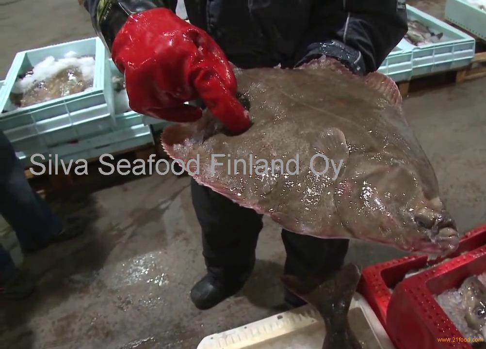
What depth would a depth sensor at the camera report for the green plastic crate at x=93, y=145? -> Approx. 2.51 m.
How wide is the stacked plastic crate at x=441, y=50 from the gripper's point of view? -> Approx. 0.40 m.
between the black rubber boot at x=61, y=236 and the stacked plastic crate at x=441, y=50 which is further from camera -> The stacked plastic crate.
